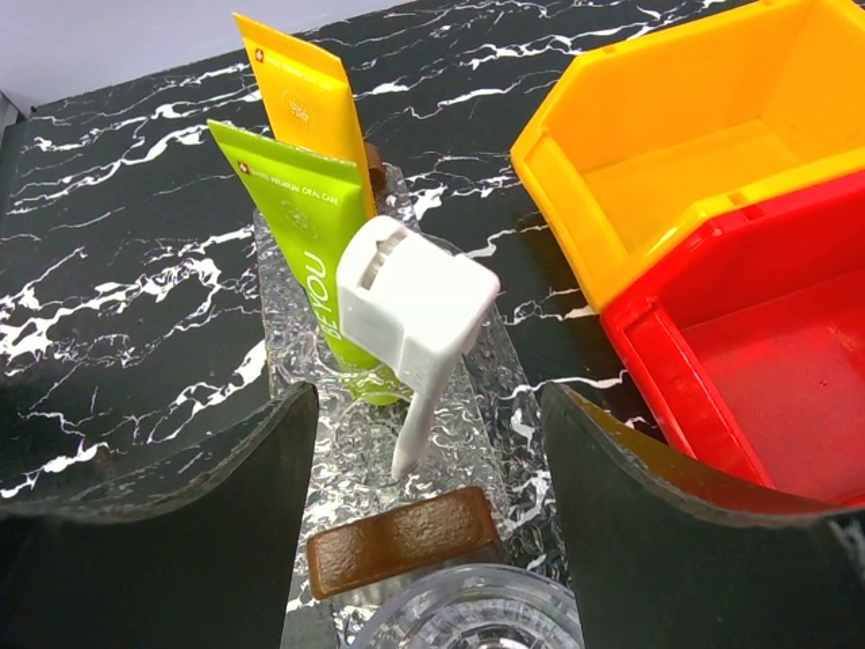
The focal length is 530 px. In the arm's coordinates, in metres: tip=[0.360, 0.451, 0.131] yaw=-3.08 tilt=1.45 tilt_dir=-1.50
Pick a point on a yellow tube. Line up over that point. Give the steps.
Yellow tube: at (304, 87)
Where the gripper would land: (445, 451)
Gap right in the image ≈ -0.034 m
Gap up in the image ≈ 0.087 m
Image right, in the arm's axes = (cos(yaw), sin(yaw)) = (cos(-3.08), sin(-3.08)) = (-0.998, -0.062)
Image up, in the arm's axes = (-sin(yaw), cos(yaw)) = (0.062, -0.998)
Move = gap right × image right + gap up × image up = -0.034 × (-0.998, -0.062) + 0.087 × (0.062, -0.998) = (0.039, -0.085) m
Goal = tip + move = (0.360, 0.451) + (0.039, -0.085) = (0.399, 0.366) m
Distance to move = √(0.039² + (-0.085)²) = 0.094 m
Lined up to begin with (within 0.02 m)? 0.094 ≥ 0.02, so no
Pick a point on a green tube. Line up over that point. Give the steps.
Green tube: at (307, 195)
Where the gripper would land: (445, 451)
Gap right in the image ≈ -0.027 m
Gap up in the image ≈ 0.039 m
Image right, in the arm's axes = (cos(yaw), sin(yaw)) = (cos(-3.08), sin(-3.08)) = (-0.998, -0.062)
Image up, in the arm's axes = (-sin(yaw), cos(yaw)) = (0.062, -0.998)
Move = gap right × image right + gap up × image up = -0.027 × (-0.998, -0.062) + 0.039 × (0.062, -0.998) = (0.029, -0.037) m
Goal = tip + move = (0.360, 0.451) + (0.029, -0.037) = (0.389, 0.414) m
Distance to move = √(0.029² + (-0.037)²) = 0.047 m
Lined up to begin with (within 0.02 m)? 0.047 ≥ 0.02, so no
